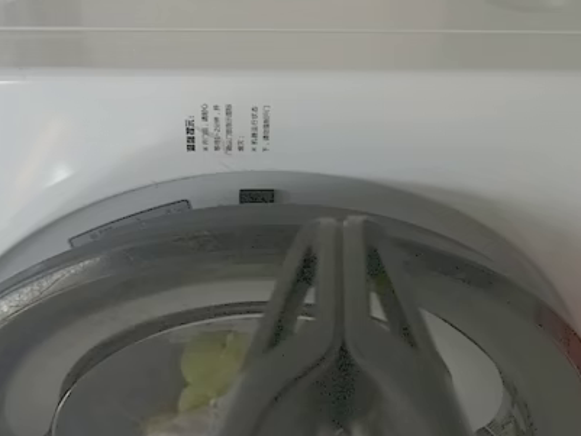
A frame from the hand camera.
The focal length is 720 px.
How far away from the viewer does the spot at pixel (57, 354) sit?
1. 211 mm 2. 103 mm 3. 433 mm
3
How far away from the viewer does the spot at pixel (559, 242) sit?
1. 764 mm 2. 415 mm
2
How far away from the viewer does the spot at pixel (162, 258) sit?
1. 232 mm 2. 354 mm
2
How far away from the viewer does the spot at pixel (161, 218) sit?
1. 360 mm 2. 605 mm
1
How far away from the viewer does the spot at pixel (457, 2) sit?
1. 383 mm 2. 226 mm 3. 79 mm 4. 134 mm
1
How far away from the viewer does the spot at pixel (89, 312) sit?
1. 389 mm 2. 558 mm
1
